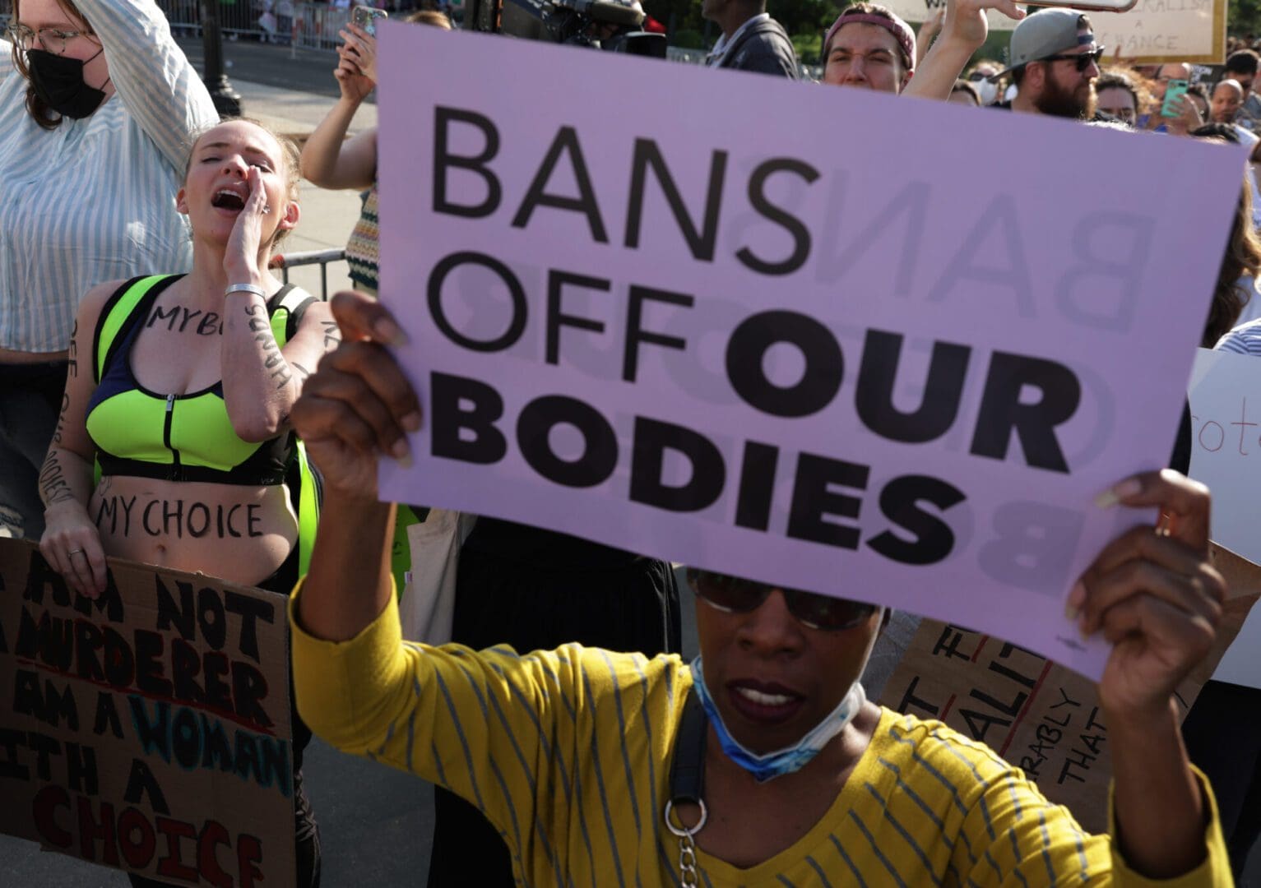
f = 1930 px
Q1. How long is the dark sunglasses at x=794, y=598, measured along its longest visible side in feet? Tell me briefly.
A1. 0.5 feet, roughly.

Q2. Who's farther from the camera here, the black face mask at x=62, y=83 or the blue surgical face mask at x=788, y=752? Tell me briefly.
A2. The black face mask is the farther one.

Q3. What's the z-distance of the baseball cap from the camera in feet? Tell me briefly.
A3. Roughly 11.2 feet.

